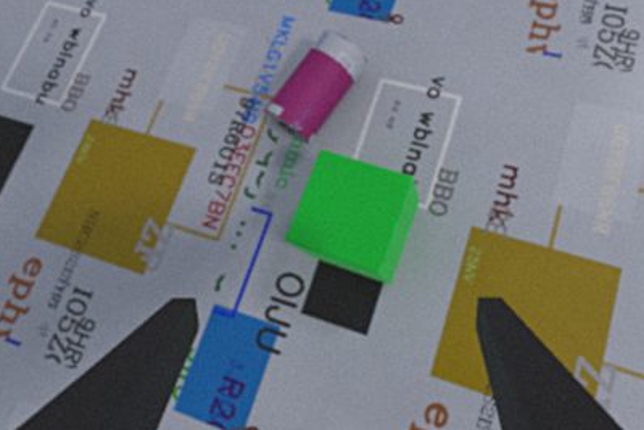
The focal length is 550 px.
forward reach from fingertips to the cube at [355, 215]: 11.5 cm.
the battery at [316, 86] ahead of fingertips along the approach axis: 18.2 cm.
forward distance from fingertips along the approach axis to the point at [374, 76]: 21.5 cm.
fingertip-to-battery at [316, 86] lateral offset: Left: 2.2 cm.
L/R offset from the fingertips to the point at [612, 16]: Right: 15.6 cm.
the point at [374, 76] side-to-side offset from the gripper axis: Right: 1.1 cm.
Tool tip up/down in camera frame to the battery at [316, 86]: Up.
